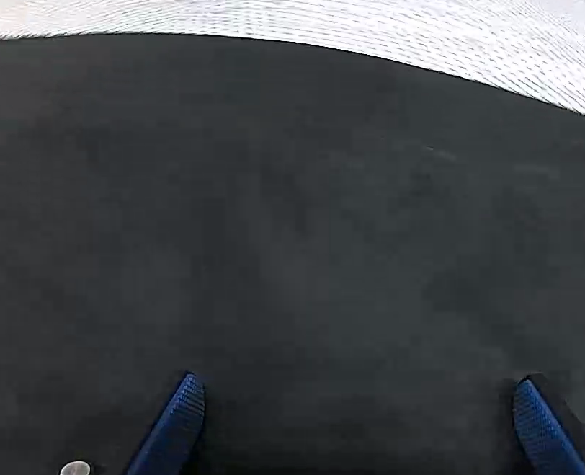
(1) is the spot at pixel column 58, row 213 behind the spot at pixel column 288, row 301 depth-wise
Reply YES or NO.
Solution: YES
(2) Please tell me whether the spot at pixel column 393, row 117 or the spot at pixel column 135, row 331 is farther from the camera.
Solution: The spot at pixel column 393, row 117
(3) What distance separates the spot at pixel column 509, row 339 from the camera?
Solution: Around 12.2 centimetres
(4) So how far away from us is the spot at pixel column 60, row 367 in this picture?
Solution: Around 12.2 centimetres
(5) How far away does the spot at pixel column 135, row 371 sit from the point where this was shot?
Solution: Around 12.1 centimetres
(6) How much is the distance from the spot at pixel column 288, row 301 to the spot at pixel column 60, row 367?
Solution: Around 7.8 centimetres
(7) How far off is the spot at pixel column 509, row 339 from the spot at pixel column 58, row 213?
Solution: Around 17.3 centimetres
